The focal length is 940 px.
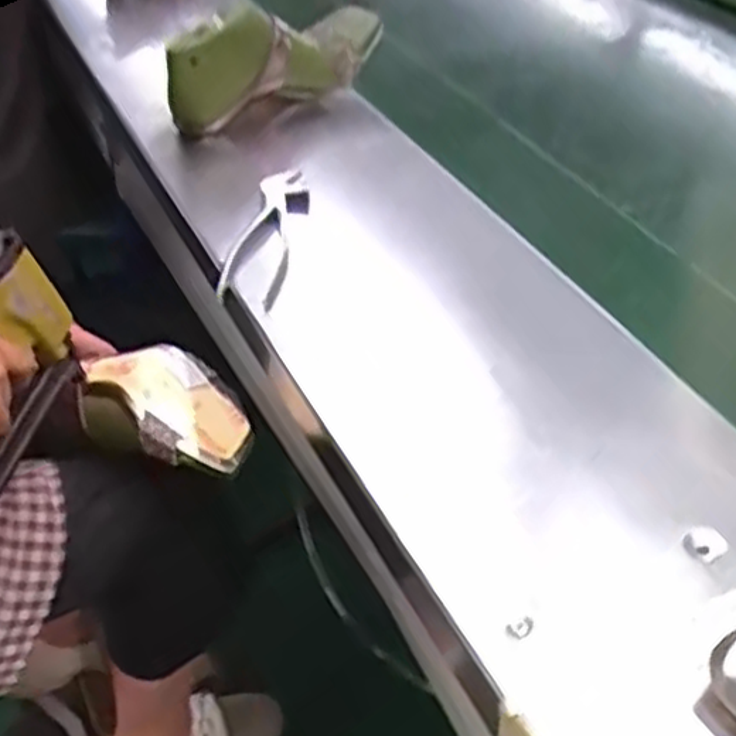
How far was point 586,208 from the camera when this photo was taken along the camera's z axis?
100.6cm

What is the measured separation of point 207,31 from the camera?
843mm

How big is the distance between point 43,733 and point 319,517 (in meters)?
0.438

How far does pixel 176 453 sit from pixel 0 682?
0.240 metres

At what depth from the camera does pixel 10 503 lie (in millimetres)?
741

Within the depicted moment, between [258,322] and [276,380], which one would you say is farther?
[276,380]

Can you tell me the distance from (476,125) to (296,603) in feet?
2.172

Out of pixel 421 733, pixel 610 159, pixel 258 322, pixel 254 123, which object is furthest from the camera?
pixel 421 733

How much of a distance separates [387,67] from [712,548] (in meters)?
0.646

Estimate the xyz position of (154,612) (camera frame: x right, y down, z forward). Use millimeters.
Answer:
(-205, 235, 903)

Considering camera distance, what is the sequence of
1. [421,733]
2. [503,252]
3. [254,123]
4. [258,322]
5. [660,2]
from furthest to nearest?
[660,2] → [421,733] → [254,123] → [503,252] → [258,322]

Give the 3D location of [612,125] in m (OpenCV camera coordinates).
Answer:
(0.284, -0.282, 1.091)

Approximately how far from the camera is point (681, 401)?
648mm

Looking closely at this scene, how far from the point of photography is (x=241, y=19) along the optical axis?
0.888 meters

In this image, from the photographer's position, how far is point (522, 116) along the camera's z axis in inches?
40.64

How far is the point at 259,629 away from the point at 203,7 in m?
0.817

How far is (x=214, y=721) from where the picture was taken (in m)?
1.066

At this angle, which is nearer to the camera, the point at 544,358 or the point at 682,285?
the point at 544,358

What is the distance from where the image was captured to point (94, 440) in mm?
803

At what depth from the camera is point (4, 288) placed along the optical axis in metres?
0.685

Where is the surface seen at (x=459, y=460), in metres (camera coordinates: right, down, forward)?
(0.069, 0.070, 0.708)

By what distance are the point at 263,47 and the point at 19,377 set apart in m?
0.423

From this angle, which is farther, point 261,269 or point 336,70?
point 336,70
